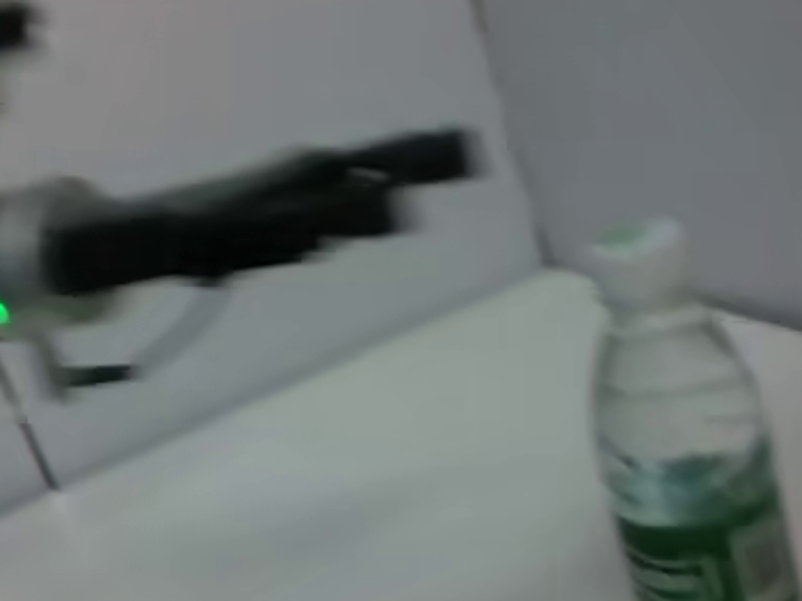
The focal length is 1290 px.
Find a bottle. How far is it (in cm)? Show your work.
Pixel: (691, 497)
Endpoints: (606, 488), (770, 447)
Apparent span = √((770 − 606)² + (488 − 447)²) = 169 px
Real span ≈ 5.7 cm
Distance = focal length × real span / apparent span = 1290 × 5.7 / 169 = 43.5 cm
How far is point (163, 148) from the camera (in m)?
0.861
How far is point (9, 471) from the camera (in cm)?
88.0
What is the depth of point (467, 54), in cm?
93.6
